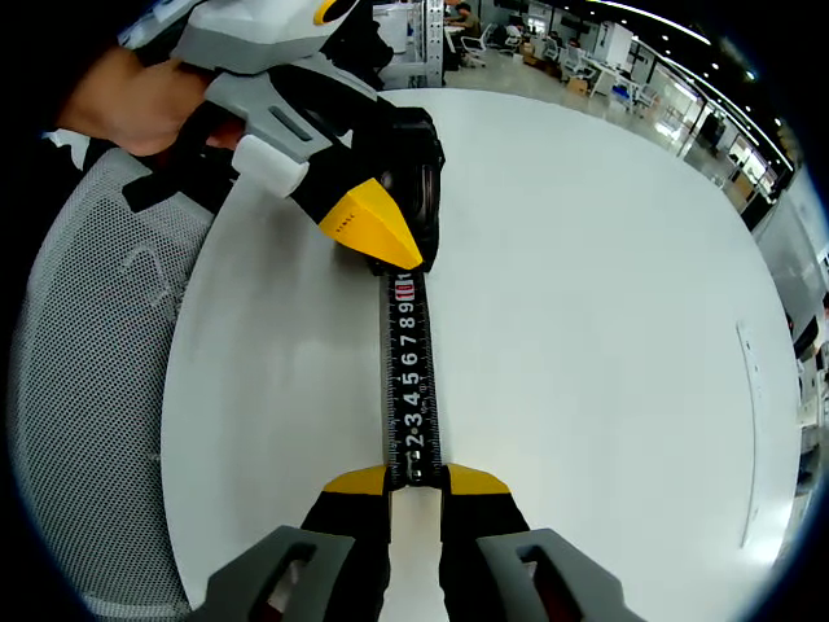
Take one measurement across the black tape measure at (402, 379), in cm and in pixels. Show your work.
Physical size ≈ 2.2 cm
Opposite edges: (385, 381), (433, 378)
Size in pixels = sqrt((433 - 385)^2 + (381 - 378)^2) = 48 px
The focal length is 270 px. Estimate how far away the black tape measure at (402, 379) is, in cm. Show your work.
Distance from the camera = focal length * physical size / size in pixels = 270 * 2.2 / 48 = 12.4 cm
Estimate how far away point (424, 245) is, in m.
0.142
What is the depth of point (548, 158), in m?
0.214
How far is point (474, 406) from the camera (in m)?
0.136
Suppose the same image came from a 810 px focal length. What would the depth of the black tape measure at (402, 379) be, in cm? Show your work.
Distance from the camera = focal length * physical size / size in pixels = 810 * 2.2 / 48 = 37.1 cm
